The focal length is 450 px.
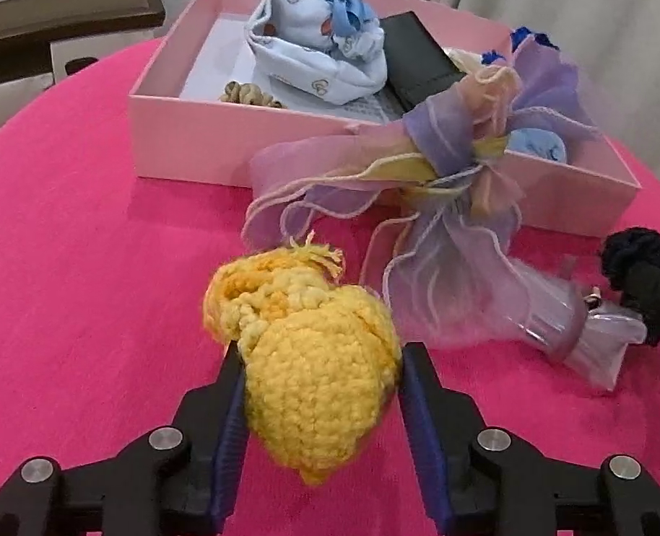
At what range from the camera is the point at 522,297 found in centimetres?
17.6

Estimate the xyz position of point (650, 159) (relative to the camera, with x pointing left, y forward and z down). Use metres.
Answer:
(-0.811, 0.910, -0.262)

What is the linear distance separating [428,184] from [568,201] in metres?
0.12

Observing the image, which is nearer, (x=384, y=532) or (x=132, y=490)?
(x=132, y=490)

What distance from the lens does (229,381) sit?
0.10m

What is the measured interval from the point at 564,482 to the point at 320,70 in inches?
9.09

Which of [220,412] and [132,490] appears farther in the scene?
[220,412]

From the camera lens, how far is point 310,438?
10.2cm

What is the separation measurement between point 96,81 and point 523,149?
28.0cm

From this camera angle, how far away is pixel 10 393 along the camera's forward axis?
13.6cm

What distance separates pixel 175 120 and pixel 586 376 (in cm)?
22.1

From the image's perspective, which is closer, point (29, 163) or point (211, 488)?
point (211, 488)

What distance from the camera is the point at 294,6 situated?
0.23m

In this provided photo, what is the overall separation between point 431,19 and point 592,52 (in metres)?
0.91

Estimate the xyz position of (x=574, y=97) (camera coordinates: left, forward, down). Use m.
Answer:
(-0.167, 0.259, -0.114)

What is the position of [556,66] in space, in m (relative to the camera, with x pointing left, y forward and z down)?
(-0.150, 0.249, -0.131)

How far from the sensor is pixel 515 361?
189 millimetres

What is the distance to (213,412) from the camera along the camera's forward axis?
90mm

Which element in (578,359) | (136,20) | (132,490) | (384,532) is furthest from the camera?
(136,20)

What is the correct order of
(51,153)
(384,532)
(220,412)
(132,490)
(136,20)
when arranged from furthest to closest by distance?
(136,20) → (51,153) → (384,532) → (220,412) → (132,490)

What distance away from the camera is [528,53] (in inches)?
9.80

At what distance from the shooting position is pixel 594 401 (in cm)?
18.2

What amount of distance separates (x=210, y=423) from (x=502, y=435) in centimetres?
5.8
